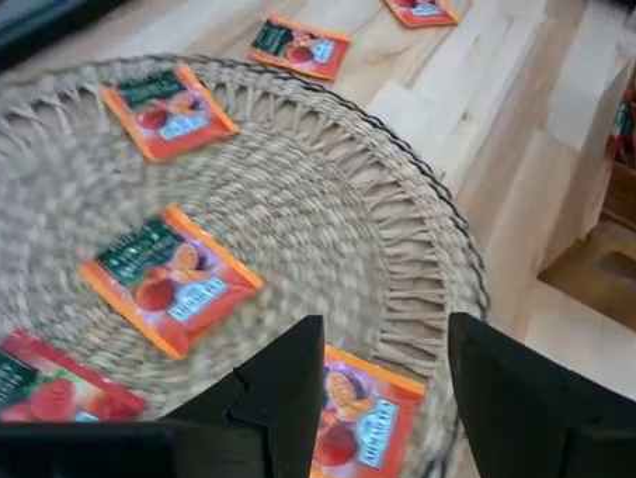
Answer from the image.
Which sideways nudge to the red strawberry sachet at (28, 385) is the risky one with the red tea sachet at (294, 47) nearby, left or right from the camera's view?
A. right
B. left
A
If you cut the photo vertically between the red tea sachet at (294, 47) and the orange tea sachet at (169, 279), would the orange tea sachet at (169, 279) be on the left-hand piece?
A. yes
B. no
A
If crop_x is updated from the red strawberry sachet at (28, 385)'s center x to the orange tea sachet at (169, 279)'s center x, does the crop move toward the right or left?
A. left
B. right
B
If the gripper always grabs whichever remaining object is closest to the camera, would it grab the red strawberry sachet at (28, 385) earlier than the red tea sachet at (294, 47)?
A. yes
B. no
A
